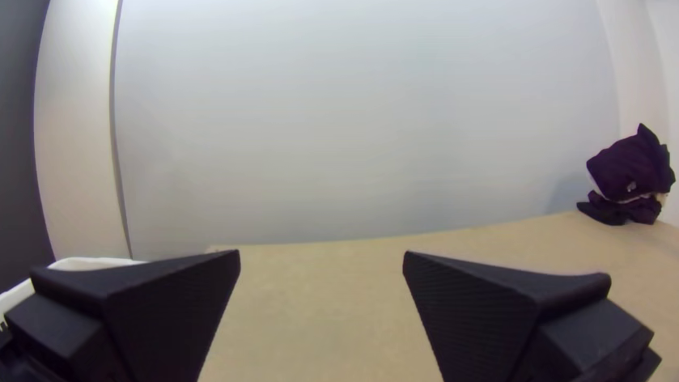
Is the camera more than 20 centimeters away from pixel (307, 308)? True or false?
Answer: True.
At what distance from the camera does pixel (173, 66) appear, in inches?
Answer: 23.9 inches.
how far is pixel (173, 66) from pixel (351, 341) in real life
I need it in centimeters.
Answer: 76.0 centimeters.
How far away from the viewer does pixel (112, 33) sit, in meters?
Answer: 0.565 meters.
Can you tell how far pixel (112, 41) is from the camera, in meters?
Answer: 0.571 meters.
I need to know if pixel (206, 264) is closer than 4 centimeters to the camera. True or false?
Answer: False.
